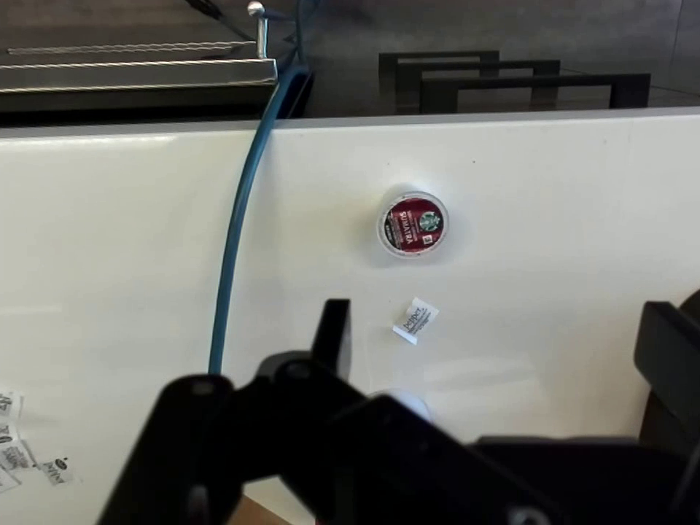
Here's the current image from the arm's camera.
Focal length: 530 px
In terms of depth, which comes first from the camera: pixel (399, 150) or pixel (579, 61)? Pixel (399, 150)
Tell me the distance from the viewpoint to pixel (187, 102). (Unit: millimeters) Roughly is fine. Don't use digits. Four hundred twenty-four millimetres
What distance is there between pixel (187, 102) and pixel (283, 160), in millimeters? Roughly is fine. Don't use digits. Ninety-nine millimetres
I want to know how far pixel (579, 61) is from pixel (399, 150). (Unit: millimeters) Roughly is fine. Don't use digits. One thousand ninety-seven millimetres
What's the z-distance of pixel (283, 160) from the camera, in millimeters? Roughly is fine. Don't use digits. Three hundred eighty-eight millimetres
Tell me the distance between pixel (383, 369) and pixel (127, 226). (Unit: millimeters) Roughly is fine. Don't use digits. Two hundred thirty-three millimetres
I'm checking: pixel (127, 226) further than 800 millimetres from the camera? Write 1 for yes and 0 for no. 0
